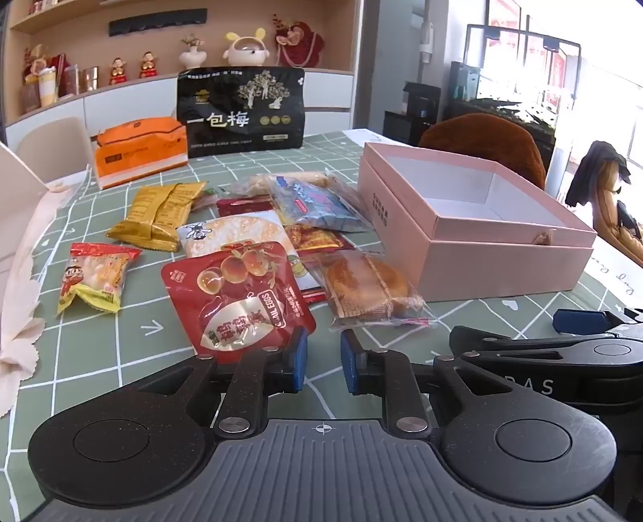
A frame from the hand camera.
the round rice cracker pack at pixel 237,233 distance to camera ... 0.221 m
depth gap the gold packet at pixel 161,215 vs the red quail egg pouch at pixel 237,295 ... 0.078 m
greater camera distance (the orange pack at pixel 139,151, the blue candy bag at pixel 318,205) ... the orange pack
point 189,92 range from camera ... 0.425 m
distance camera to the black bag at pixel 241,111 ... 0.476 m
depth order point 264,105 vs point 354,269 - farther ... point 264,105
point 494,64 depth from viewpoint ... 2.080 m
depth at point 179,345 ... 0.160 m
